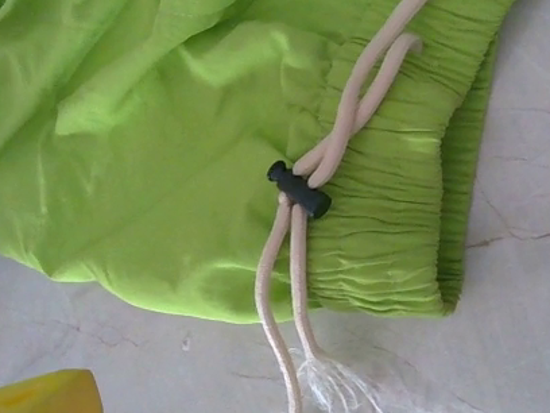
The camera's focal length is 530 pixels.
Which lateral direction increases the gripper's distance from the gathered waistband at pixel column 409, row 182? Answer: left
where is the gathered waistband at pixel column 409, row 182 relative to the cream drawstring at pixel column 348, row 114 in camera left/right, up/down, forward/back terms? Give it in m. Positive means right and up and forward. Answer: [0.020, -0.022, 0.004]
